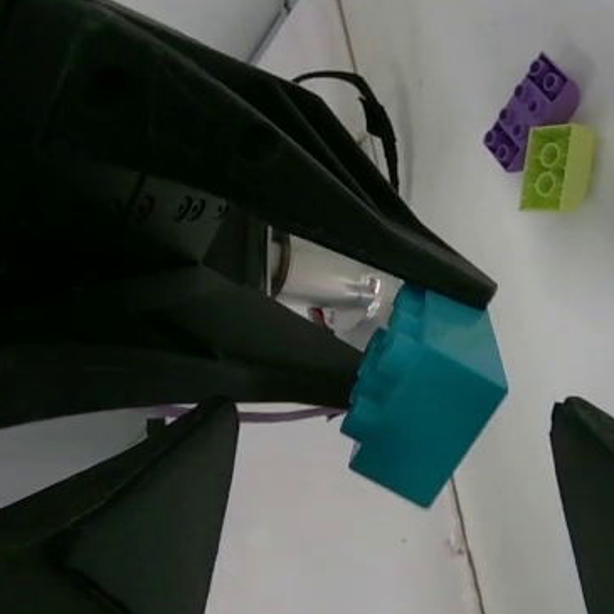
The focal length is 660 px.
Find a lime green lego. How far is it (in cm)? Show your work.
Location: (559, 155)
Opposite edges: (553, 209), (564, 124)
Apparent size = sqrt((564 - 553)**2 + (209 - 124)**2) = 86 px
True size ~ 4.6 cm
Depth = focal length * true size / apparent size = 660 * 4.6 / 86 = 35.3 cm
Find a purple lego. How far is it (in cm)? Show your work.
Location: (545, 100)
Opposite edges: (493, 153), (565, 75)
Apparent size = sqrt((565 - 493)**2 + (153 - 75)**2) = 106 px
True size ~ 5.9 cm
Depth = focal length * true size / apparent size = 660 * 5.9 / 106 = 36.7 cm
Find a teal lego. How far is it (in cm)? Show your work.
Location: (429, 391)
Opposite edges: (364, 361), (484, 425)
Apparent size = sqrt((484 - 364)**2 + (425 - 361)**2) = 136 px
True size ~ 2.8 cm
Depth = focal length * true size / apparent size = 660 * 2.8 / 136 = 13.6 cm
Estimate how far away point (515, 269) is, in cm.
40.3
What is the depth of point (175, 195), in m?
0.164
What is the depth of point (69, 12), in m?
0.095
